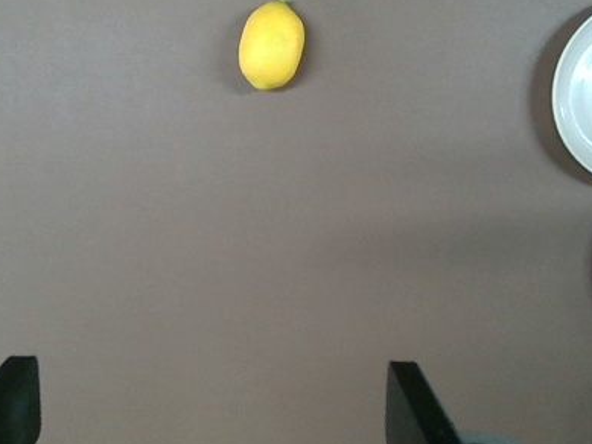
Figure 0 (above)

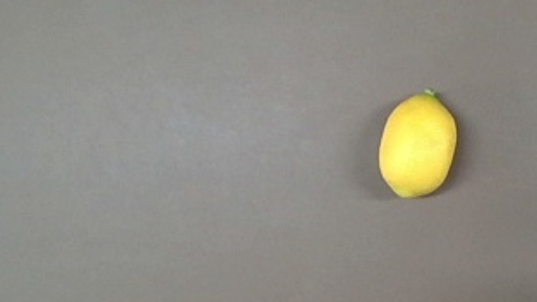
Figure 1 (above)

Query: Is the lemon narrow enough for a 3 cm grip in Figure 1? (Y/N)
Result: N
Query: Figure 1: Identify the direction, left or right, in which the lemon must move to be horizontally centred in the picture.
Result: Left
